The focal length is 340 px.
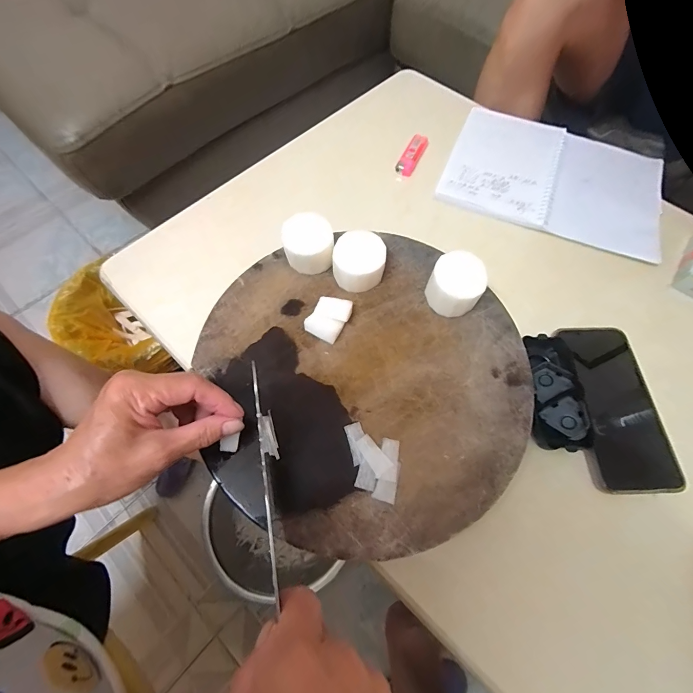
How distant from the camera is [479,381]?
312 millimetres

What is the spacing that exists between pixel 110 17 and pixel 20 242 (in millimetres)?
651

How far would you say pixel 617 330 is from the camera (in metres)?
0.371

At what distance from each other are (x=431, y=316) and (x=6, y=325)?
49.5cm

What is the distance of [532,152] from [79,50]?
1078mm

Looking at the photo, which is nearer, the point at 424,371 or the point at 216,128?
the point at 424,371

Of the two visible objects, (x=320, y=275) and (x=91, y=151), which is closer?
(x=320, y=275)

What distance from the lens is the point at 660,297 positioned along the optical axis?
399 millimetres

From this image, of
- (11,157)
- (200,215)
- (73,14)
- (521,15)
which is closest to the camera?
(200,215)

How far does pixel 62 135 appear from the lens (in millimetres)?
605

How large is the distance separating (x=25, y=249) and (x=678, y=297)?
57.67 inches

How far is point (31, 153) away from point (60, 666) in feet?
4.942

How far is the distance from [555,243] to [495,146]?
184 mm

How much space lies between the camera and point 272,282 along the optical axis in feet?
1.153

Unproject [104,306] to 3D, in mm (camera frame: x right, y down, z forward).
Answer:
(-502, -83, 707)

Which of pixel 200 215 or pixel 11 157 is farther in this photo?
pixel 11 157

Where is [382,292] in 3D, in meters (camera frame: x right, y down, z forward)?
(0.037, -0.055, 0.350)

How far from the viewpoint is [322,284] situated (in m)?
0.351

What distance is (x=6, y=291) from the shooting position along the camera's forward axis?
3.057 ft

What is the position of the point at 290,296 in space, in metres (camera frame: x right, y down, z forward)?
(-0.056, -0.051, 0.345)

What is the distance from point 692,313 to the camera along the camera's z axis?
39.0 cm

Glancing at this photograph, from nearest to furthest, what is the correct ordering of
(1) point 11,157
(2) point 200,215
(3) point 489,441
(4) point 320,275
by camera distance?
(3) point 489,441, (4) point 320,275, (2) point 200,215, (1) point 11,157

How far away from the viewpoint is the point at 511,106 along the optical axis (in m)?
0.571
